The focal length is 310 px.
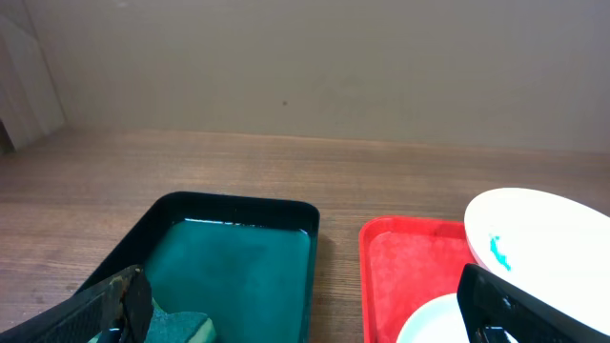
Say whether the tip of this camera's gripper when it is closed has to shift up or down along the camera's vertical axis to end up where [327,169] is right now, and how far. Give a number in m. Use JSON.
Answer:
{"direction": "up", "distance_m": 0.040}

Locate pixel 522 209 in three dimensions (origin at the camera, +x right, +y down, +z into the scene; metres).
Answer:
(0.267, 0.045, 0.377)

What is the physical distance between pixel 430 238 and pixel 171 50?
0.530 metres

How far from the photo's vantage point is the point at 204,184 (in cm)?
46.0

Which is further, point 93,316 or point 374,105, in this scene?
point 374,105

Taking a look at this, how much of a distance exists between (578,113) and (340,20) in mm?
469

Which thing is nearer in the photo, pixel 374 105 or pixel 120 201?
pixel 120 201

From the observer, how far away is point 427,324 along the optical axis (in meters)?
0.264

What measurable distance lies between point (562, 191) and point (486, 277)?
524 mm

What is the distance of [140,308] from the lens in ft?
0.296

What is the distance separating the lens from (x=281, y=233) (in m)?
0.362

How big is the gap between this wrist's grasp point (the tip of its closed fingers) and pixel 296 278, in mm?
224

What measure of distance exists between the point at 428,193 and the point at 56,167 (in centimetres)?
58.3

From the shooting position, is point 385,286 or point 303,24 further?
point 303,24

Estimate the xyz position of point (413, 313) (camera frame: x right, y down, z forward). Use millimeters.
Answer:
(89, 116, 253)

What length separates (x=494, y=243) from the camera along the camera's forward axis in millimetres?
341

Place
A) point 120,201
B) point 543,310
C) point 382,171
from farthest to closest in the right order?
point 382,171 → point 120,201 → point 543,310

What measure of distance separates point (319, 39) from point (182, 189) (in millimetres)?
336

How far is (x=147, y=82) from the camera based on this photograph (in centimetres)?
59.1

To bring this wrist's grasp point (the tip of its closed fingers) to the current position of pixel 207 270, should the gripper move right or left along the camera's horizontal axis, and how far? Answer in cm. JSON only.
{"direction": "left", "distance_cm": 9.9}

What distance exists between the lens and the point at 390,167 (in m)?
0.526

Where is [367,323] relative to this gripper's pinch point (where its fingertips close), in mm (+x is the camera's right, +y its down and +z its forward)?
(52, 90, 158)

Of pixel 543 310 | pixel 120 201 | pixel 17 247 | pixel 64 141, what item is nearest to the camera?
pixel 543 310

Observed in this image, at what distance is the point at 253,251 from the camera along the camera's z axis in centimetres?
33.8

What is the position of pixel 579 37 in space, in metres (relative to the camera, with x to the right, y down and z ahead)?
(0.450, -0.222, 0.503)

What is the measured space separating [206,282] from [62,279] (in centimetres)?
14.3

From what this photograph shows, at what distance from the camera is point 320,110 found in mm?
595
